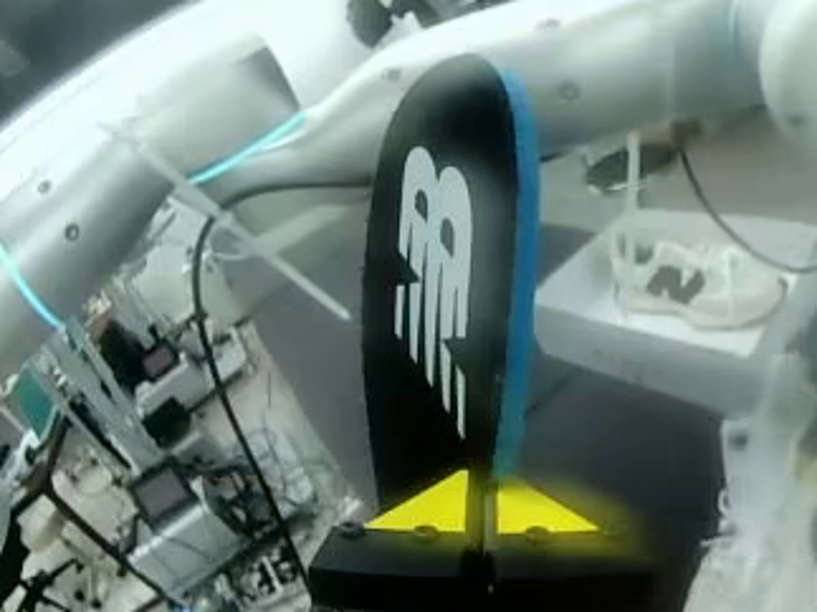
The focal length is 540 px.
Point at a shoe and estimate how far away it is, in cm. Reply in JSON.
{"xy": [704, 284], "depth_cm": 71.8}
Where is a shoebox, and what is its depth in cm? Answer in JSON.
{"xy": [712, 367], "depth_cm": 56.6}
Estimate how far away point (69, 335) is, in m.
1.530
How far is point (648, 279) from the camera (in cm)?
78.2
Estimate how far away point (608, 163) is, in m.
2.035
